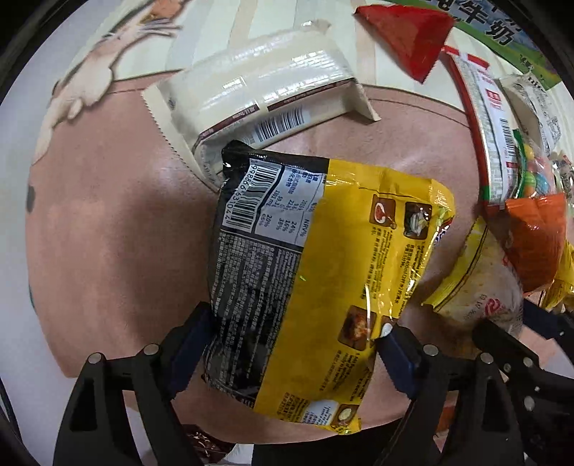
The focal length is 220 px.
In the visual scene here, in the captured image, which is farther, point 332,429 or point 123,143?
point 123,143

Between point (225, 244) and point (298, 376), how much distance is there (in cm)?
7.8

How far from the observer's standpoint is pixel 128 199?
0.535 ft

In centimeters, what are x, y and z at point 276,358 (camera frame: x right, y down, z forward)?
(-0.8, 5.9, 10.2)

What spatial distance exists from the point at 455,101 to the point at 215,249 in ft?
0.853

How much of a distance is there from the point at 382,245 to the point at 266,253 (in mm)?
55

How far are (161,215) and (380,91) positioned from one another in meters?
0.221

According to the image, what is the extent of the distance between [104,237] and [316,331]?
0.724 feet

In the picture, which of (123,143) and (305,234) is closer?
(305,234)

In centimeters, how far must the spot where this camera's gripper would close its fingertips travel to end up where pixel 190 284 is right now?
8.9

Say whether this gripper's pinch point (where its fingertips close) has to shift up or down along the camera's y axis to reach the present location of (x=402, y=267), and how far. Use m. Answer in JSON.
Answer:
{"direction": "up", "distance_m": 0.023}

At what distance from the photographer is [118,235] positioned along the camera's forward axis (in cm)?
16.5

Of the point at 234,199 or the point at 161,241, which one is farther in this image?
the point at 161,241

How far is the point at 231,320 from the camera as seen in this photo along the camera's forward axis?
10.8 cm

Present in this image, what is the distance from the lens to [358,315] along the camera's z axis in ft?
0.311

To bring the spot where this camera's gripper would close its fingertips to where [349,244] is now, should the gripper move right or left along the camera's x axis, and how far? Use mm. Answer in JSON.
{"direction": "right", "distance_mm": 26}

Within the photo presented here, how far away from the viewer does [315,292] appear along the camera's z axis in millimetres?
101

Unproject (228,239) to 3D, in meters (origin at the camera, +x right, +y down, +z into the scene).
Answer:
(-0.033, -0.002, 0.111)

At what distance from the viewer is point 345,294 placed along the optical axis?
3.82 inches

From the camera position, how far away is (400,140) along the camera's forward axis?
0.153 m

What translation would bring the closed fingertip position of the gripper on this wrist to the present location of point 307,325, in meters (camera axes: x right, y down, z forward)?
(0.008, 0.005, -0.030)

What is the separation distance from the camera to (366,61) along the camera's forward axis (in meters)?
0.146

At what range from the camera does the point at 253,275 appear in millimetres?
108

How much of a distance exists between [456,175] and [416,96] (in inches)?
3.31

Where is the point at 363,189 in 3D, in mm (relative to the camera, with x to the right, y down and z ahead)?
(35, -27, 102)
